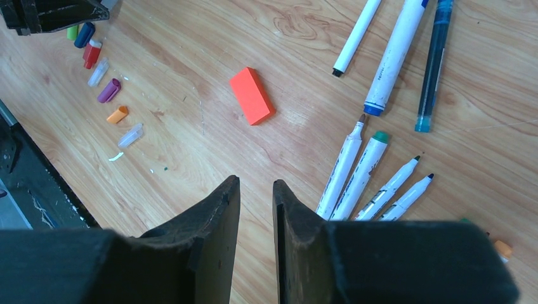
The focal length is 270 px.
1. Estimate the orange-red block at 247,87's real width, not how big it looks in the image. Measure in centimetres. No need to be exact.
3 centimetres
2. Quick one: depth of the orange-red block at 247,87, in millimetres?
The camera is 254 millimetres from the orange-red block at 247,87.
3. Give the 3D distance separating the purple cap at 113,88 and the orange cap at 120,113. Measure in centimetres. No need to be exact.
Around 4 centimetres, point to point.
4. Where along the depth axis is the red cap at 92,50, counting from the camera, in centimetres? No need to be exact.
It's 36 centimetres away.
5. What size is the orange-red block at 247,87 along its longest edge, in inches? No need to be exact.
Maybe 2 inches.
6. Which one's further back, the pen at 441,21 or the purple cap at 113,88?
It's the purple cap.
